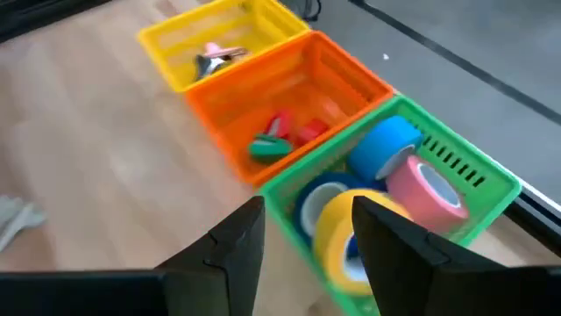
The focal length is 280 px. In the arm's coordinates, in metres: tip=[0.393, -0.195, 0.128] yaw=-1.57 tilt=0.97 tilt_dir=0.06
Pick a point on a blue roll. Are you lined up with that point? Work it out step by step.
Blue roll: at (384, 144)
Spot straight below the gripper: (314, 261)
Error right in the picture ≈ 0.057 m
Error up in the picture ≈ 0.083 m
Picture right, in the arm's axes = (cos(yaw), sin(yaw)) = (cos(-1.57), sin(-1.57)) = (0.001, -1.000)
Picture up, in the arm's axes = (-sin(yaw), cos(yaw)) = (1.000, 0.001)
Move = error right × picture right + error up × picture up = 0.057 × (0.001, -1.000) + 0.083 × (1.000, 0.001) = (0.083, -0.057) m
New position = tip + move = (0.393, -0.195) + (0.083, -0.057) = (0.476, -0.252) m
Distance to move = √(0.083² + (-0.057)²) = 0.101 m
Lined up (within 0.02 m)? 0.101 ≥ 0.02, so no
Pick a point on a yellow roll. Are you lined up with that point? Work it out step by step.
Yellow roll: at (337, 233)
Spot straight below the gripper: (314, 261)
Error right in the picture ≈ 0.014 m
Error up in the picture ≈ 0.009 m
Picture right, in the arm's axes = (cos(yaw), sin(yaw)) = (cos(-1.57), sin(-1.57)) = (0.001, -1.000)
Picture up, in the arm's axes = (-sin(yaw), cos(yaw)) = (1.000, 0.001)
Move = error right × picture right + error up × picture up = 0.014 × (0.001, -1.000) + 0.009 × (1.000, 0.001) = (0.009, -0.014) m
New position = tip + move = (0.393, -0.195) + (0.009, -0.014) = (0.402, -0.209) m
Distance to move = √(0.009² + (-0.014)²) = 0.017 m
Lined up (within 0.02 m)? 0.017 < 0.02, so yes
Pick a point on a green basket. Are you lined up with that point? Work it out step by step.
Green basket: at (478, 179)
Spot straight below the gripper: (314, 261)
Error right in the picture ≈ 0.125 m
Error up in the picture ≈ 0.059 m
Picture right, in the arm's axes = (cos(yaw), sin(yaw)) = (cos(-1.57), sin(-1.57)) = (0.001, -1.000)
Picture up, in the arm's axes = (-sin(yaw), cos(yaw)) = (1.000, 0.001)
Move = error right × picture right + error up × picture up = 0.125 × (0.001, -1.000) + 0.059 × (1.000, 0.001) = (0.059, -0.125) m
New position = tip + move = (0.393, -0.195) + (0.059, -0.125) = (0.452, -0.320) m
Distance to move = √(0.059² + (-0.125)²) = 0.138 m
Lined up (within 0.02 m)? 0.138 ≥ 0.02, so no
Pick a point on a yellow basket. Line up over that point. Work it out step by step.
Yellow basket: at (175, 44)
Spot straight below the gripper: (314, 261)
Error right in the picture ≈ -0.147 m
Error up in the picture ≈ 0.244 m
Picture right, in the arm's axes = (cos(yaw), sin(yaw)) = (cos(-1.57), sin(-1.57)) = (0.001, -1.000)
Picture up, in the arm's axes = (-sin(yaw), cos(yaw)) = (1.000, 0.001)
Move = error right × picture right + error up × picture up = -0.147 × (0.001, -1.000) + 0.244 × (1.000, 0.001) = (0.244, 0.147) m
New position = tip + move = (0.393, -0.195) + (0.244, 0.147) = (0.637, -0.048) m
Distance to move = √(0.244² + 0.147²) = 0.285 m
Lined up before moving (within 0.02 m)? 0.285 ≥ 0.02, so no
